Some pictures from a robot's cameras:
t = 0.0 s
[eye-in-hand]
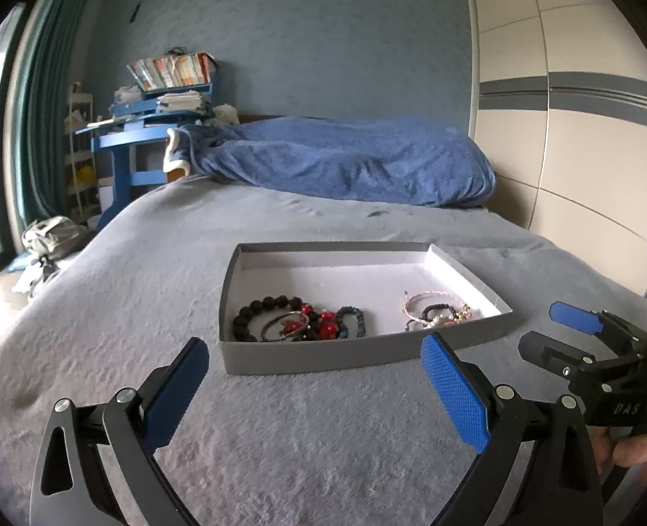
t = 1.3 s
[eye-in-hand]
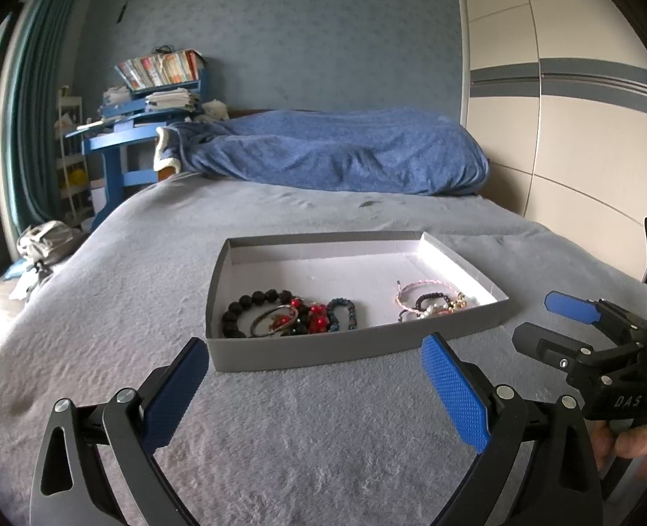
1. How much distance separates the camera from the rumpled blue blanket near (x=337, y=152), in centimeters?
95.5 cm
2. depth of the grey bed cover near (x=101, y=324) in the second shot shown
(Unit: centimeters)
19.5 cm
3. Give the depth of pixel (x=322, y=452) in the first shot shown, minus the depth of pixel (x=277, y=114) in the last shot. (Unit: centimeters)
-98.9 cm
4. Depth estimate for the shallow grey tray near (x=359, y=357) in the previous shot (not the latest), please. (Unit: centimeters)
19.9 cm
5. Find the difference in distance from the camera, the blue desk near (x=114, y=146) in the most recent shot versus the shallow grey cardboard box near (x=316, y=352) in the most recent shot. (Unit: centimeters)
90.7 cm
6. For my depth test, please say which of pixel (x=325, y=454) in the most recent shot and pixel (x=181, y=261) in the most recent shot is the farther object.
pixel (x=181, y=261) in the most recent shot
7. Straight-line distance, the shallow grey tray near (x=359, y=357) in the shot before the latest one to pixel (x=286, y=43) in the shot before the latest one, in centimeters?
196.4 cm
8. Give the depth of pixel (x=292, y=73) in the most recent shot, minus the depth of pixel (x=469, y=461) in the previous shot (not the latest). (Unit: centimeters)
131.1 cm
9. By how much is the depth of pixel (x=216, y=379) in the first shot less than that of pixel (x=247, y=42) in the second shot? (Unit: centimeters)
109.6 cm
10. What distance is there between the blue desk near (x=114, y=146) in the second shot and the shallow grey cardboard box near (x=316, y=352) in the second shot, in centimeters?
170.8 cm
